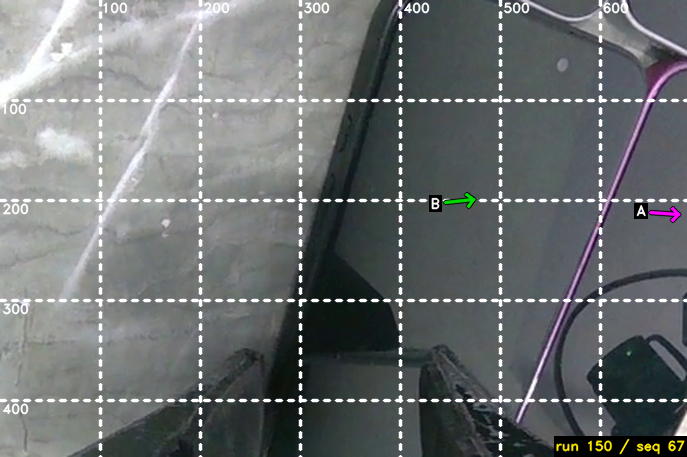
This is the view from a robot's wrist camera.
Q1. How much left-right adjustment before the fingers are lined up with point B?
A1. 30 mm to the right

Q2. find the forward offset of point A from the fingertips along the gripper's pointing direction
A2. 49 mm

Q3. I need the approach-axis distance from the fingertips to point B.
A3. 32 mm

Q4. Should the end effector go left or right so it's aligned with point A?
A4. right

